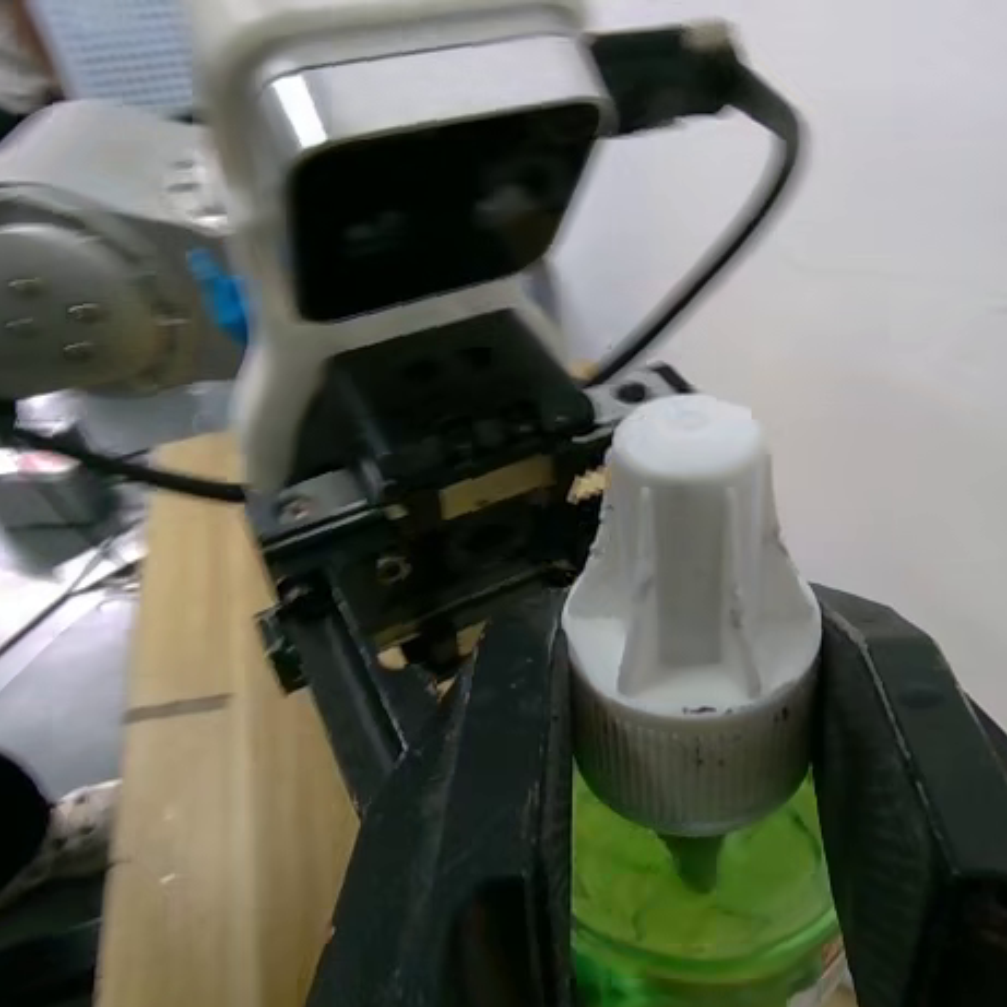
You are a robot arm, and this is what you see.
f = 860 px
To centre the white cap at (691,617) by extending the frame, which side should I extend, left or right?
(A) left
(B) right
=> B
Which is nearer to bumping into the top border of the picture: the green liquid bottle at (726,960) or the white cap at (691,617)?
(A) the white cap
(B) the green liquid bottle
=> A
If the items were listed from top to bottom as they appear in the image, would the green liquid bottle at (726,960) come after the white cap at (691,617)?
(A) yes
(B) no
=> A
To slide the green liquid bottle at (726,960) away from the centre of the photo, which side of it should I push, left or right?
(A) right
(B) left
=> B
